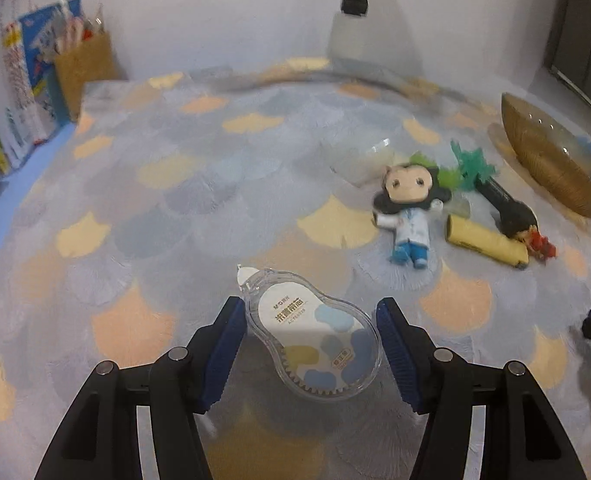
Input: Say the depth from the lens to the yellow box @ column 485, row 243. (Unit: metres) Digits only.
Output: 0.157
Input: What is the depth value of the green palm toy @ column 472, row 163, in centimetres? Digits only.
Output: 18.7
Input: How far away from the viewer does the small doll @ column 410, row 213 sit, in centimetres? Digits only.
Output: 15.3
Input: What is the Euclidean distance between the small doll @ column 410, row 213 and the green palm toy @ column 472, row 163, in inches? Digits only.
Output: 4.0
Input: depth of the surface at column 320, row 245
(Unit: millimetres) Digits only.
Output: 159
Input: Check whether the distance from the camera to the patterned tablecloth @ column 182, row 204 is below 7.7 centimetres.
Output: no
